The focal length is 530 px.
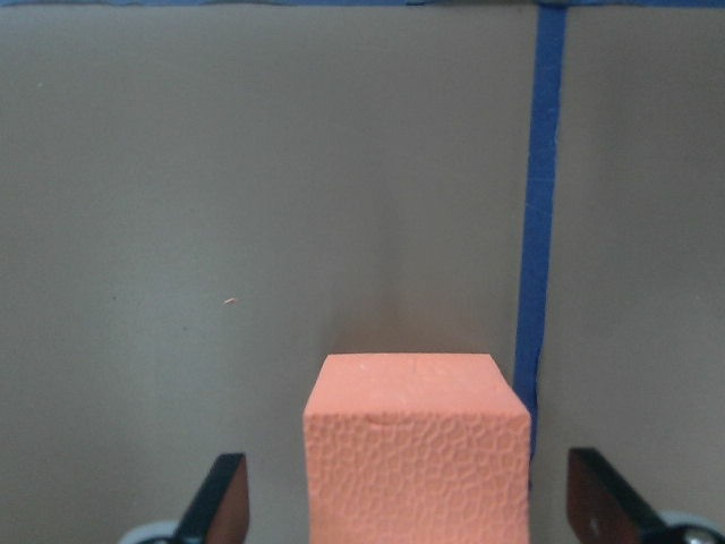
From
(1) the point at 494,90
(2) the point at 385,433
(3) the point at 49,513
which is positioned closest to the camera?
(2) the point at 385,433

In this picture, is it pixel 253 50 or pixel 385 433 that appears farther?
pixel 253 50

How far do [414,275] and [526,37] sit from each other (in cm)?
9.1

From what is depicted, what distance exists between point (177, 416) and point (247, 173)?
0.094 meters

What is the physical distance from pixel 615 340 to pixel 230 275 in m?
0.142

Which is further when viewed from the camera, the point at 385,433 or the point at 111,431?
the point at 111,431

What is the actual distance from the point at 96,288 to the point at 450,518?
0.144 metres

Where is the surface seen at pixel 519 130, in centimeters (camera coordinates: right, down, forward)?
(5.4, -5.0, 18.5)

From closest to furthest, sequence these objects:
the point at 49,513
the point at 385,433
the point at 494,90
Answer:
the point at 385,433, the point at 494,90, the point at 49,513

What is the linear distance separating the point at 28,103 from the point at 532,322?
20.0 cm

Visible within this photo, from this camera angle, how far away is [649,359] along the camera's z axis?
0.191 metres

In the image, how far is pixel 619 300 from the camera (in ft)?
0.622

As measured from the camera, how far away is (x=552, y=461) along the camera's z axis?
0.197 metres

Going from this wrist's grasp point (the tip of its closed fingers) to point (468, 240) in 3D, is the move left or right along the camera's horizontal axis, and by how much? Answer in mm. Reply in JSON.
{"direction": "right", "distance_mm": 25}

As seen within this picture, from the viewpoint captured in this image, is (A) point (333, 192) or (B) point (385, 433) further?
(A) point (333, 192)

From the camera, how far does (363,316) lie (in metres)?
0.193

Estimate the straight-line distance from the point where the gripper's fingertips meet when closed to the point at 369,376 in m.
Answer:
0.027

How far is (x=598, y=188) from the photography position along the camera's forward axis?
0.186 metres

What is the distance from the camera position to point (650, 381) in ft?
0.631

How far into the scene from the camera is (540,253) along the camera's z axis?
0.188 metres

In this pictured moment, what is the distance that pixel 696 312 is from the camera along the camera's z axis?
0.621 feet

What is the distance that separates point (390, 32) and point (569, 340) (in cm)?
12.7

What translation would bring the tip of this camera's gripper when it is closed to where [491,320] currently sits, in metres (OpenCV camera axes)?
(0.034, -0.040, 0.032)

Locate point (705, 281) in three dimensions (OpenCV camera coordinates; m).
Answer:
(0.122, 0.003, 0.188)

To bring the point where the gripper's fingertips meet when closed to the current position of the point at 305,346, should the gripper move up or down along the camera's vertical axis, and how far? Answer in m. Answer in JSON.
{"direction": "up", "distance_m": 0.030}

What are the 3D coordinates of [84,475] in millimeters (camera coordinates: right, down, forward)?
(-108, 78, 201)

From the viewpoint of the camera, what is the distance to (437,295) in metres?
0.192
